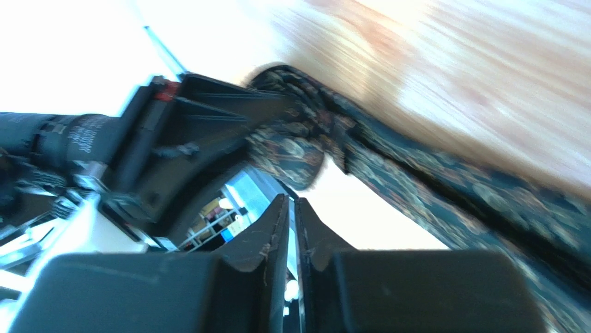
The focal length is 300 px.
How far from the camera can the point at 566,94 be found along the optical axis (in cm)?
8.2

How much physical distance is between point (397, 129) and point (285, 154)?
0.235 feet

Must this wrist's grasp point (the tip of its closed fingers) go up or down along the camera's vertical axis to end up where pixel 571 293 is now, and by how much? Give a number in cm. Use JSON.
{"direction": "down", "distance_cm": 3.0}

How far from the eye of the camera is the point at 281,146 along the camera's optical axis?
0.19 m

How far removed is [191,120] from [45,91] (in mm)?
758

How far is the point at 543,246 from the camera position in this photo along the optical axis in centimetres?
11.2

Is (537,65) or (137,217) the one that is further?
(137,217)

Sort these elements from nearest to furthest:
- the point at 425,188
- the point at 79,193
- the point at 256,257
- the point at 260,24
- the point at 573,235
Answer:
the point at 256,257, the point at 573,235, the point at 425,188, the point at 79,193, the point at 260,24

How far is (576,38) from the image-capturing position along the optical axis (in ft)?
0.24

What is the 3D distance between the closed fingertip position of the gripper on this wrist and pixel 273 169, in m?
0.05

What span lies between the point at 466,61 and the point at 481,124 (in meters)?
0.02

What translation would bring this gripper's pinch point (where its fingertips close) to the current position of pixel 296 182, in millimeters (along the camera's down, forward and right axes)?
(-6, 47, 4)

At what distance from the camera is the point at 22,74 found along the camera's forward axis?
67.8 cm

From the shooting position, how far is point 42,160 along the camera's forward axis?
0.587 feet

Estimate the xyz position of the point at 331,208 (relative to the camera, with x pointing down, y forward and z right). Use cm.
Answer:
(4.3, 30.2, 4.0)

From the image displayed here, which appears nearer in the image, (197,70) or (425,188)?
(425,188)

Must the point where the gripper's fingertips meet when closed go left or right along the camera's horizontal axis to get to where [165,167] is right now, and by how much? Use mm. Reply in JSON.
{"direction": "left", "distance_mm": 70}

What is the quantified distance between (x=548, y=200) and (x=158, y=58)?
88.0cm

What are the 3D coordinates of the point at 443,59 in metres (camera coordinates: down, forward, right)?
(-0.039, 0.108, 0.055)

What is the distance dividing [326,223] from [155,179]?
22.6 cm

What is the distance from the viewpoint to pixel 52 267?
0.109ft

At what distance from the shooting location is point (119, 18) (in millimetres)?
730

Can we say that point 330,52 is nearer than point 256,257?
No

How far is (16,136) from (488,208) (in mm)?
261

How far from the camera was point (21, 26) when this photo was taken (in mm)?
640

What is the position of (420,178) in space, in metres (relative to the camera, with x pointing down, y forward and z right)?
(0.007, 0.151, 0.065)

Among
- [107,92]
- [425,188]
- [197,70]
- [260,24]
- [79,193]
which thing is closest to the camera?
[425,188]
